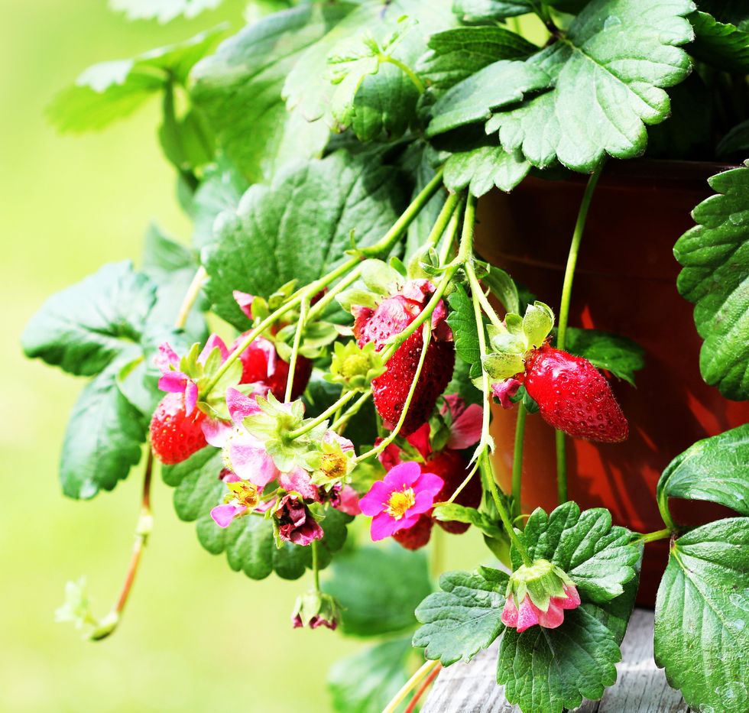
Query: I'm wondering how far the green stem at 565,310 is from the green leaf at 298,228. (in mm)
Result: roughly 82mm
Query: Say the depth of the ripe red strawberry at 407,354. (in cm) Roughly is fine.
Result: roughly 35cm
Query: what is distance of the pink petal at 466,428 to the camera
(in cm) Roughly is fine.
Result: roughly 38cm
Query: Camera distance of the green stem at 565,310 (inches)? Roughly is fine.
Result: roughly 14in
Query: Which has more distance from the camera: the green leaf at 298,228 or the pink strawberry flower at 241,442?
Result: the green leaf
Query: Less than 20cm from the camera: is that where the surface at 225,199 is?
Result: nope
